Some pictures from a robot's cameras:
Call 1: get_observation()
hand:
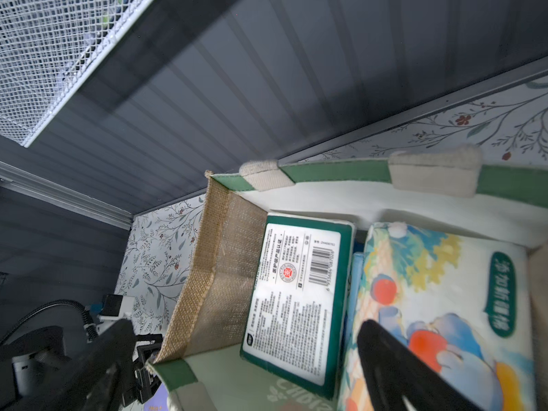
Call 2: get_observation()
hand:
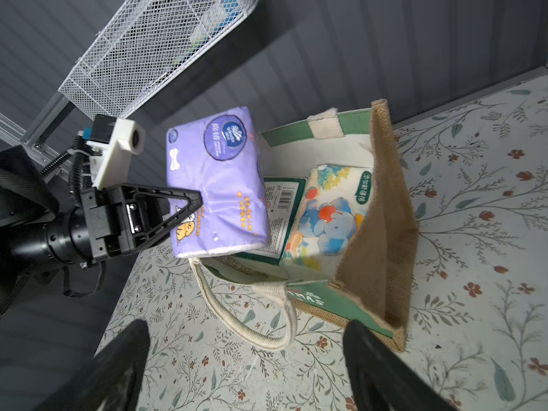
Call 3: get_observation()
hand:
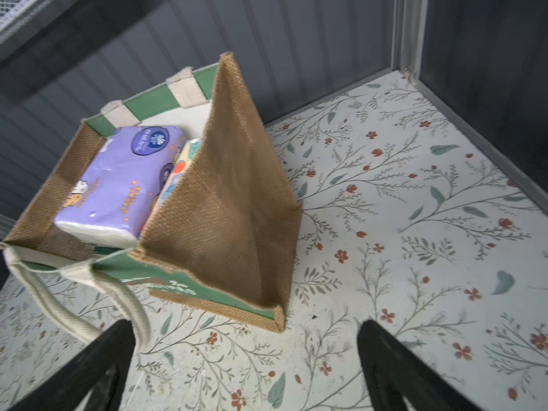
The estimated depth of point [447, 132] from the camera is 37.4cm.
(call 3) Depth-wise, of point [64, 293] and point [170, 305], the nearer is point [170, 305].
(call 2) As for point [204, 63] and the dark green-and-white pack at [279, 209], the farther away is point [204, 63].
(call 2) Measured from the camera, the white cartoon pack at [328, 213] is 28.1cm away.
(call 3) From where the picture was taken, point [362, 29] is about 44.2cm away.
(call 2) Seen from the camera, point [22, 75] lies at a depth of 49.6cm.
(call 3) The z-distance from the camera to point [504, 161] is 36.9cm.
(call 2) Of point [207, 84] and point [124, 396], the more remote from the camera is point [207, 84].
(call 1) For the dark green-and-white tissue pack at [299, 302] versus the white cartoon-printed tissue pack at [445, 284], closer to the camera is the white cartoon-printed tissue pack.
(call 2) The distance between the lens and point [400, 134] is 51.8cm.
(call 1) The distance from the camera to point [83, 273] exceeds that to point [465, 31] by 36.0cm.
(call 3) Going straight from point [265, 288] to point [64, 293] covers 51.0cm.
